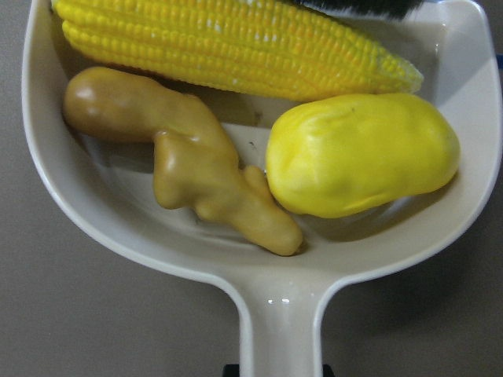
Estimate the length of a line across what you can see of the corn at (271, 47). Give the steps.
Actual size ≈ 17.0 cm
Edge pixels: (61, 18), (415, 67)
Size in the image = √((415 - 61)² + (67 - 18)²) = 357 px
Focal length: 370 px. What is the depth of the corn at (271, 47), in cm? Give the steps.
Depth = focal length × actual size / size in the image = 370 × 17.0 / 357 = 17.6 cm
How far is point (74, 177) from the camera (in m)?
0.169
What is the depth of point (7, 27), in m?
0.206
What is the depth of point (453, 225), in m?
0.166
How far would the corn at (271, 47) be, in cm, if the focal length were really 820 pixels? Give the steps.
Depth = focal length × actual size / size in the image = 820 × 17.0 / 357 = 39.0 cm
